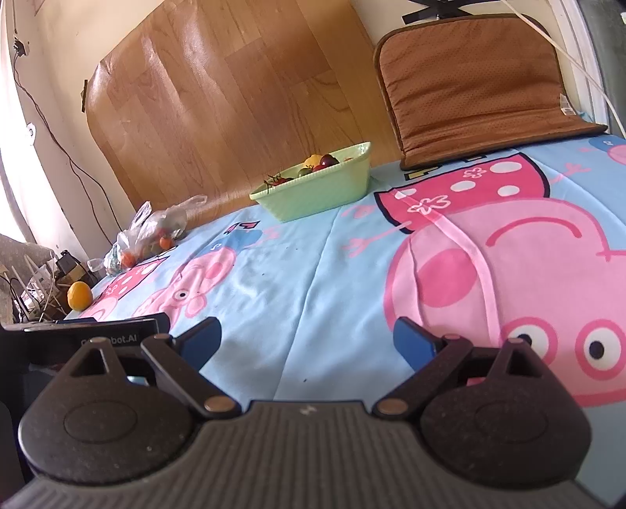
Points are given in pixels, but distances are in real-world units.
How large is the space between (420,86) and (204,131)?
0.453m

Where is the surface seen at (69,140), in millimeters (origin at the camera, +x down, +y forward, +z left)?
(-359, 668, 768)

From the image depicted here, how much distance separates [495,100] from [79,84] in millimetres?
1070

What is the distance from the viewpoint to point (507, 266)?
0.152 metres

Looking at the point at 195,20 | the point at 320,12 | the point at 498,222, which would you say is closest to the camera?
the point at 498,222

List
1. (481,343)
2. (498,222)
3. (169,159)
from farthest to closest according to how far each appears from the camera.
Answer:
(169,159) > (498,222) > (481,343)

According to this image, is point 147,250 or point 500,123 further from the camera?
point 147,250

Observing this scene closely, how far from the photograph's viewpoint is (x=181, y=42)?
470 mm

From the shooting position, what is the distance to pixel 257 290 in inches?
10.12

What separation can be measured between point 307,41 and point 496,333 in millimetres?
520

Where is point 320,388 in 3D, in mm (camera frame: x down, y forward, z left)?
(73, 143, -8)

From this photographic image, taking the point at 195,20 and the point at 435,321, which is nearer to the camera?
the point at 435,321

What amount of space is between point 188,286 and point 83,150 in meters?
0.755

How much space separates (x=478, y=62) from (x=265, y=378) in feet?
1.822

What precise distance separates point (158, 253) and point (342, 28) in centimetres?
58.7

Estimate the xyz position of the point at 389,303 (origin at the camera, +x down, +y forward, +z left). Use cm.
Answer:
(3.3, 17.6, -5.3)

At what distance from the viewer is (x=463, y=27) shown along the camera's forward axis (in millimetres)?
334

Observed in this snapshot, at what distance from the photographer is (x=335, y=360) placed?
0.513 feet

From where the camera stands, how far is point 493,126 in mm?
398

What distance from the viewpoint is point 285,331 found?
0.197m

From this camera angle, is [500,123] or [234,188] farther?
[234,188]

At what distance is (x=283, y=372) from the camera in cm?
16.3

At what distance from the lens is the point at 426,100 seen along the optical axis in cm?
43.4
